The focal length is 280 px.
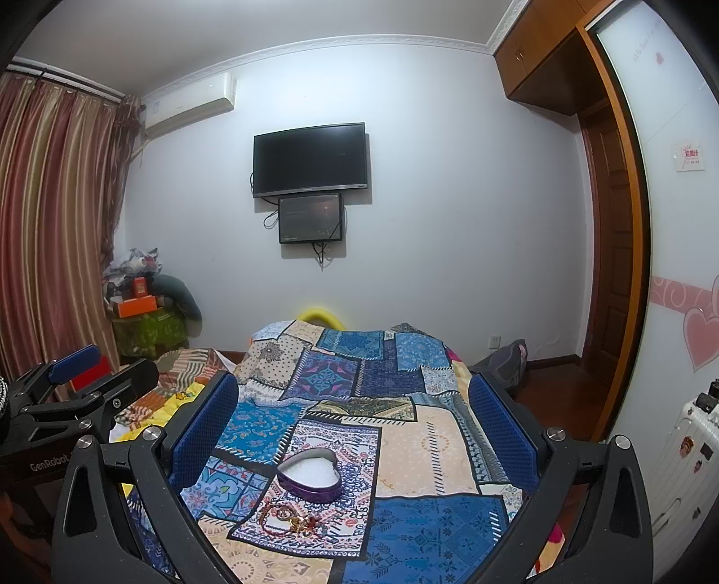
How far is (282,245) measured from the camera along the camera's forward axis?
68.22 inches

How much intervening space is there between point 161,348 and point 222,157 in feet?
4.493

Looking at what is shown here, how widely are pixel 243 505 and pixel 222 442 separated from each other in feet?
0.533

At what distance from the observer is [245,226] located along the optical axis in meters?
1.729

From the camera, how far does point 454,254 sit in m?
1.657

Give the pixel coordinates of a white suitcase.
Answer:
(683, 463)

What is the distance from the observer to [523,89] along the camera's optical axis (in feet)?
3.931

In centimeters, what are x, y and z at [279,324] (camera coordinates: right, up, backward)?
(-28.8, -10.9, -110.8)

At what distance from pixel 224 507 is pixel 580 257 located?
240.1cm

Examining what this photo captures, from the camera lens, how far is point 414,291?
1723mm

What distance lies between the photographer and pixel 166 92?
1.483 m

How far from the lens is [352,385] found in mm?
796

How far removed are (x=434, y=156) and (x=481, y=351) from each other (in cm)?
134.8

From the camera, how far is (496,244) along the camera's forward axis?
1618mm

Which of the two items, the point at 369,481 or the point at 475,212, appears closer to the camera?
the point at 369,481

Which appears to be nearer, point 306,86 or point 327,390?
point 327,390

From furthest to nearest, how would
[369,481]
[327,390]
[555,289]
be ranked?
1. [555,289]
2. [327,390]
3. [369,481]

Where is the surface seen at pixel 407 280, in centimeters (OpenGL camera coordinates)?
(35.6, 10.8, -171.4)
